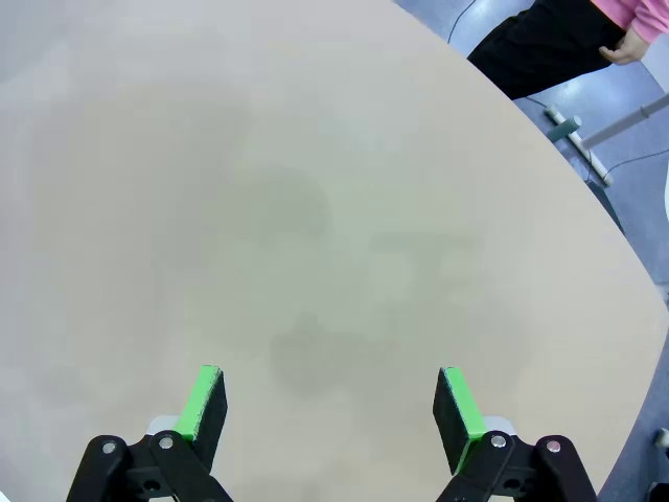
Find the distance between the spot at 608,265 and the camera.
332 mm, roughly.

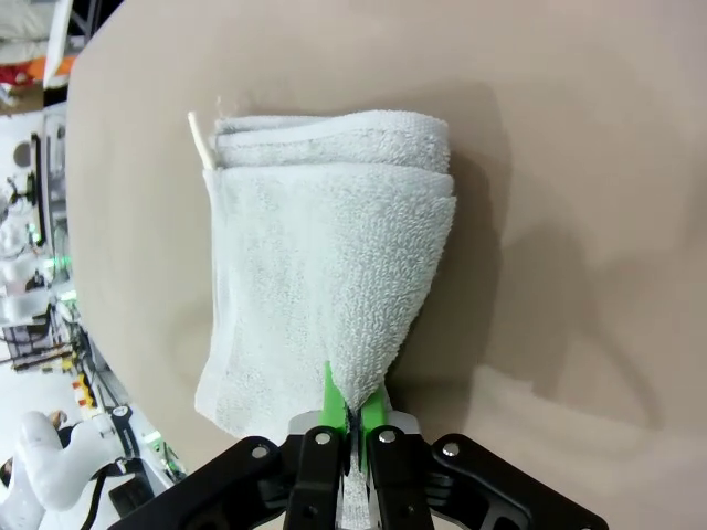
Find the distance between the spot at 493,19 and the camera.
118 mm, roughly.

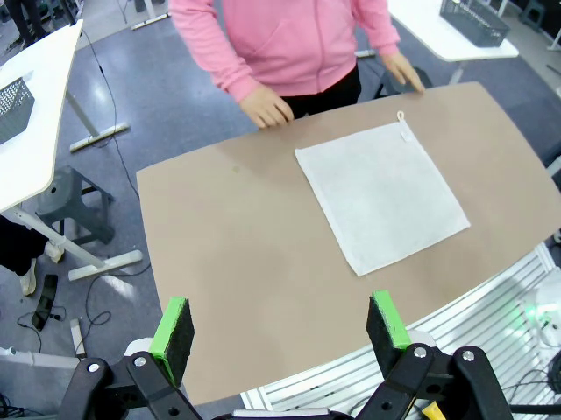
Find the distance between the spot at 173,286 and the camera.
664 mm, roughly.

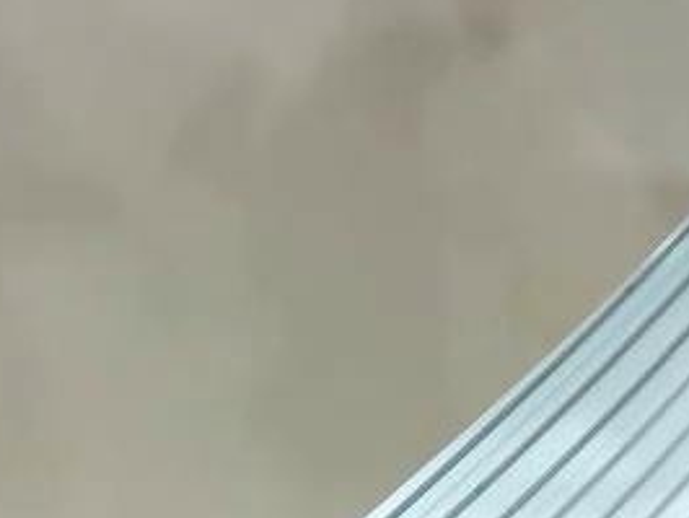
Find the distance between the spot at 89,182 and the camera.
514 mm, roughly.

